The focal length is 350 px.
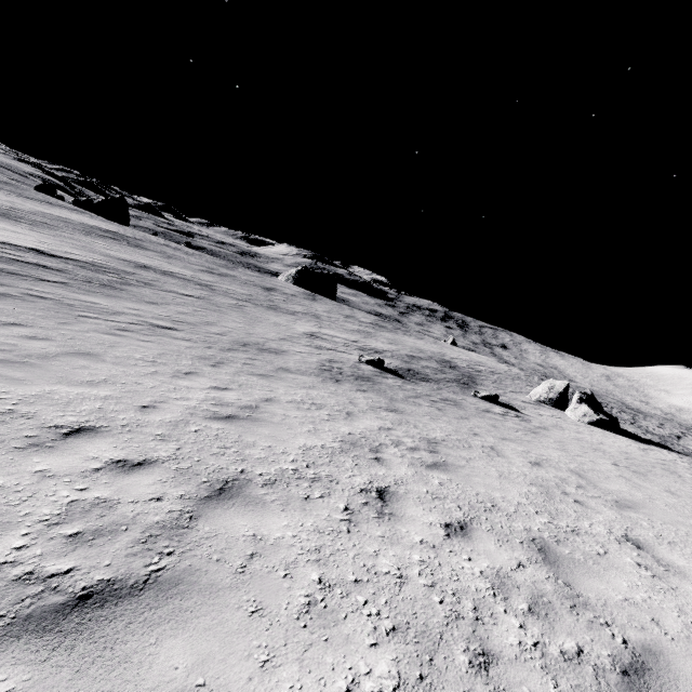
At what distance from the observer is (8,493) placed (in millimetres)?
3117

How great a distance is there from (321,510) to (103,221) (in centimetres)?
7185

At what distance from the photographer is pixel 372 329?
40875 mm

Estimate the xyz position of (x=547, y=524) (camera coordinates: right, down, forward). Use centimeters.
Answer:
(313, 278, 538)

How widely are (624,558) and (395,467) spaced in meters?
3.39

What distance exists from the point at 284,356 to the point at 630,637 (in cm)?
1263

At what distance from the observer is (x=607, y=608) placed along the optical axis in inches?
142

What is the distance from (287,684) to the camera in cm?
208

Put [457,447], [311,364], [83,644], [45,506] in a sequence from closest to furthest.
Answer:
[83,644], [45,506], [457,447], [311,364]

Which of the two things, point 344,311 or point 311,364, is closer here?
point 311,364

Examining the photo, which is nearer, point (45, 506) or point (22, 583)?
point (22, 583)

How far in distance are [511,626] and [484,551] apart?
1.12 metres

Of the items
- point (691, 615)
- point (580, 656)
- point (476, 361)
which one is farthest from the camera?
point (476, 361)

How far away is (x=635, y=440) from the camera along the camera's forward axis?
69.9 ft

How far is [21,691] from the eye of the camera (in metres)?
1.75

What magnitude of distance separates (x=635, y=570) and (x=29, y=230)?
123ft

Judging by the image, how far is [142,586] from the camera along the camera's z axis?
252cm

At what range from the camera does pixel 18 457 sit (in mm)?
3646

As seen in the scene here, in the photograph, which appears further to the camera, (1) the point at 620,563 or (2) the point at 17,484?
(1) the point at 620,563

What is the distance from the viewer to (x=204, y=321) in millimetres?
16125

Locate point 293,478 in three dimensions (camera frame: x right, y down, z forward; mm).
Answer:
(-721, 1820, 4754)

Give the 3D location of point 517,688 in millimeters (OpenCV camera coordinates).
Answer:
(1212, 2420, 2447)

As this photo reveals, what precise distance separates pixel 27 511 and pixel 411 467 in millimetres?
5260
